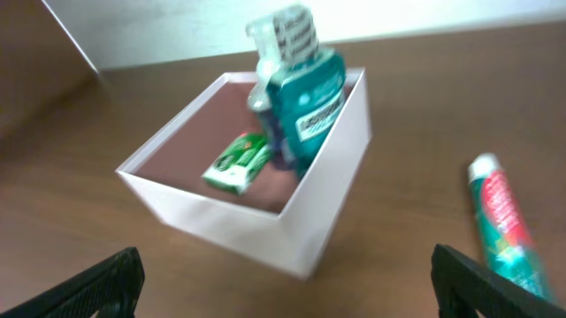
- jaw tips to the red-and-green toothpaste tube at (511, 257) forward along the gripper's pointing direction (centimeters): 8
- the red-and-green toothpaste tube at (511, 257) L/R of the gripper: right
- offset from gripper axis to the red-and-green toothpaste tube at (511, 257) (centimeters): right by 16, then down by 8
